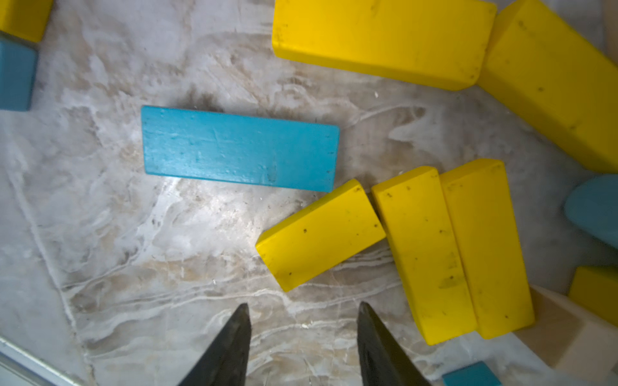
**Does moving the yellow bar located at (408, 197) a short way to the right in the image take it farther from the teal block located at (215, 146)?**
yes

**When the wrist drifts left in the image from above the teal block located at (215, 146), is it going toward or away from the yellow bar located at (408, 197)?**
away from

